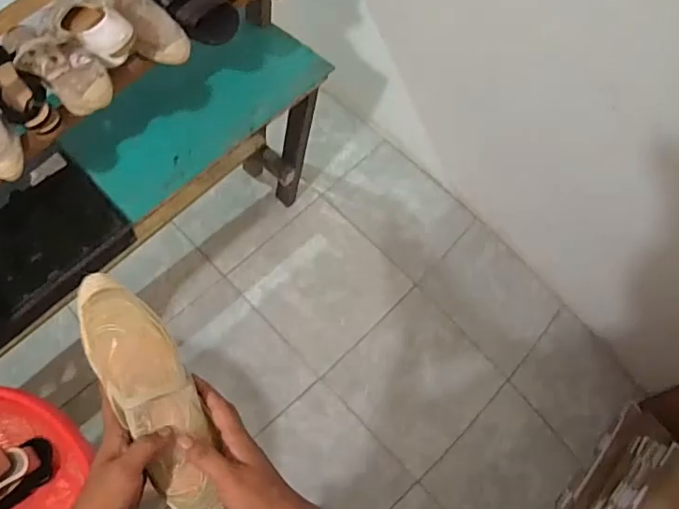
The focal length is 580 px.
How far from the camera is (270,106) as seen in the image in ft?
3.814

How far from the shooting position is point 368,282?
1676 mm

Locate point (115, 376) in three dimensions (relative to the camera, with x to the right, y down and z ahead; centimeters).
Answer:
(-20.2, 11.4, 49.4)

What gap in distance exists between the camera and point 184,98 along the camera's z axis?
44.62 inches

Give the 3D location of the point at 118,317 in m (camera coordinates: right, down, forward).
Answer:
(-0.213, 0.063, 0.528)

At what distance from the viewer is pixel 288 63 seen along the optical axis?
47.58 inches

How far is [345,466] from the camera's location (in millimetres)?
1448

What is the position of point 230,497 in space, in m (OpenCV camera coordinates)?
(-0.086, 0.216, 0.474)

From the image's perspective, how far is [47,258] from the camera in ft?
3.072

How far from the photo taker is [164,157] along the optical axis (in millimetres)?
1069

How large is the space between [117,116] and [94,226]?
286 mm

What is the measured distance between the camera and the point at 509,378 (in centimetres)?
164.3

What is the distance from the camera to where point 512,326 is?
168.8 centimetres
